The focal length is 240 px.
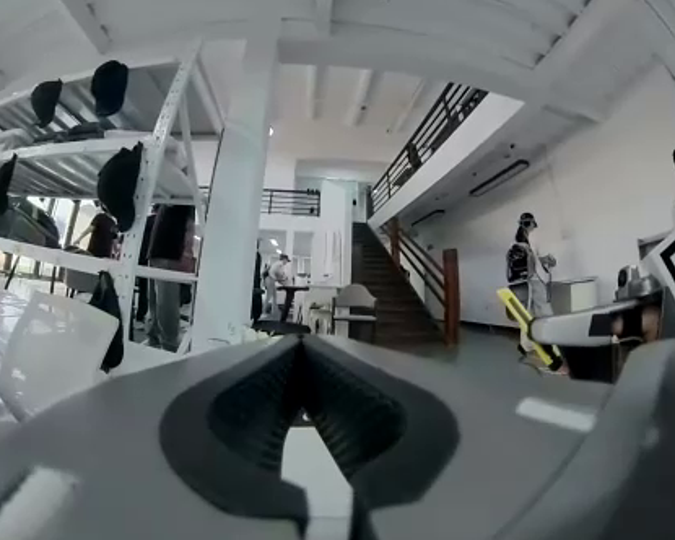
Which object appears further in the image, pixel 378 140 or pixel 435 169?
pixel 378 140

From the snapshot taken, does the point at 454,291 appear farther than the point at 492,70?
Yes

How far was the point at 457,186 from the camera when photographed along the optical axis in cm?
416.9

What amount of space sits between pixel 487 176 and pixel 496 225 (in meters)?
0.87

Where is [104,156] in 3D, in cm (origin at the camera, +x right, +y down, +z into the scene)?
(-84.3, -37.6, 59.0)

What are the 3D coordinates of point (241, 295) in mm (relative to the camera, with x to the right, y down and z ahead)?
(-412, 119, 1024)

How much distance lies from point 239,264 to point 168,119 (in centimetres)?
64.8

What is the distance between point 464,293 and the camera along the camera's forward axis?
4966mm

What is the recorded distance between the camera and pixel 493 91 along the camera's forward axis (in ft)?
5.47

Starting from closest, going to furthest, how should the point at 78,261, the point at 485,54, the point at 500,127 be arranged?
1. the point at 78,261
2. the point at 485,54
3. the point at 500,127

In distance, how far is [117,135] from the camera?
56.9 centimetres

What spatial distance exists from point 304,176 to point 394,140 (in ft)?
9.44

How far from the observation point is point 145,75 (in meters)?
0.63

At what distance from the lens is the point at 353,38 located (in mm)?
1261

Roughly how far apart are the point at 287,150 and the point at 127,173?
6.66 m

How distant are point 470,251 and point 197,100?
511.0cm

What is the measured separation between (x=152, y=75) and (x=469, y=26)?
219.8 centimetres

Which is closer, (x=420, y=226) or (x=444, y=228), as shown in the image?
(x=444, y=228)

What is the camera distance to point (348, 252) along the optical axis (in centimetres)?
316.3

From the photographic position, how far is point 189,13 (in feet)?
3.17

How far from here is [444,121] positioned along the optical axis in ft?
11.26

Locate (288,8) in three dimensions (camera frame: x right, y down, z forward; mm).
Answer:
(-286, -1811, 1095)

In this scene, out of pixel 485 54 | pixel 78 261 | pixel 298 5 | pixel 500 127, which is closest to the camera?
pixel 78 261
